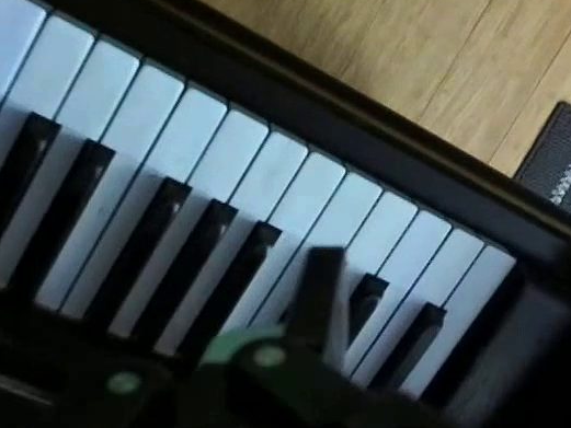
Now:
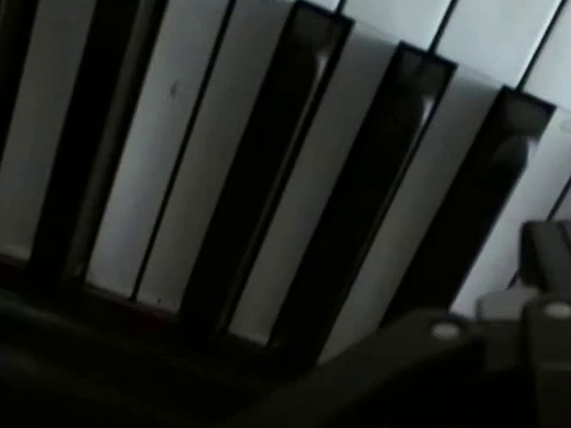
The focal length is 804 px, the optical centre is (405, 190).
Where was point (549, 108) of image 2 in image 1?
[279, 231]
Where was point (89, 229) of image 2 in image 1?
[41, 275]
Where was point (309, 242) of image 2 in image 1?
[157, 287]
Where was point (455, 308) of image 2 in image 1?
[229, 323]
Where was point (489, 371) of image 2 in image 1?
on the gripper
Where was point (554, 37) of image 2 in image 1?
[282, 201]
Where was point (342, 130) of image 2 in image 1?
[180, 235]
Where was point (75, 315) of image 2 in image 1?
[30, 319]
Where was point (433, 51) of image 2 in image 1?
[227, 203]
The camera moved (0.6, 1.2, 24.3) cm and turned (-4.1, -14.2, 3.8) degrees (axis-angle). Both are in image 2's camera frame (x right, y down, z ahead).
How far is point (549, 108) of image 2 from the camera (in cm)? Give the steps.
Match in image 1: (279, 231)
Lens distortion: small
Without the rotation = (279, 231) rotated by (4.1, 14.2, -3.8) degrees = (481, 175)
Shift in x = 481 - 549 = -68 px
Pixels from centre = 481 - 405 = 76 px
Depth = (focal length * move right - pixels from centre * move ahead) / shift = (804 * 0.6 - 76 * 24.3) / (-68) = (482.4 - 1846.8) / (-68) = -1364.4 / (-68) = 20.1 cm
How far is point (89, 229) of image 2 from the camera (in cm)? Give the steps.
Match in image 1: (41, 275)
Lens distortion: small
Without the rotation = (41, 275) rotated by (4.1, 14.2, -3.8) degrees = (266, 229)
Shift in x = 266 - 89 = 177 px
Pixels from centre = 266 - 405 = -139 px
Depth = (focal length * move right - pixels from centre * move ahead) / shift = (804 * 0.6 - (-139) * 24.3) / 177 = (482.4 - (-3377.7)) / 177 = 3860.1 / 177 = 21.8 cm
